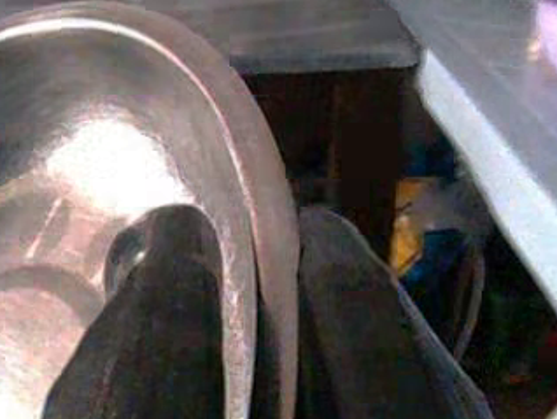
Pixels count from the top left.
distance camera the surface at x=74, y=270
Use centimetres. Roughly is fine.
15
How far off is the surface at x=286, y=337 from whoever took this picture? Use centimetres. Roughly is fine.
8
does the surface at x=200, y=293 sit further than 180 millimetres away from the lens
No.
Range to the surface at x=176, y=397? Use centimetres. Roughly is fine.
6
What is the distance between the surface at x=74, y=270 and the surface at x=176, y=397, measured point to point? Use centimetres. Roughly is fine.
10
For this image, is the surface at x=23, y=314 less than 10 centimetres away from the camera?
No.
